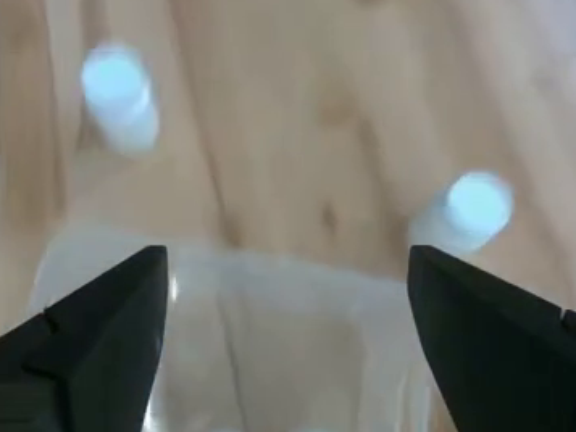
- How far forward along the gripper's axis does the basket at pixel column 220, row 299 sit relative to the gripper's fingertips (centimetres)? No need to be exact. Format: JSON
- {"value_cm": 20}
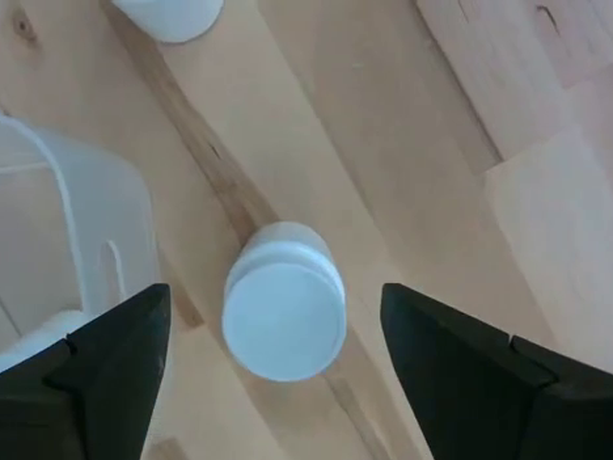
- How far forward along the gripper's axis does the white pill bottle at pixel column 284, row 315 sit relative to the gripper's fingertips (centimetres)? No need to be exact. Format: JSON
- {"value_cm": 2}
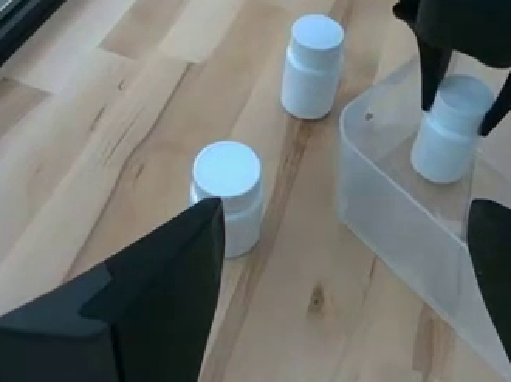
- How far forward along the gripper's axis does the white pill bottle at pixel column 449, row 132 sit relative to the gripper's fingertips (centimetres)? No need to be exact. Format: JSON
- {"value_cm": 22}
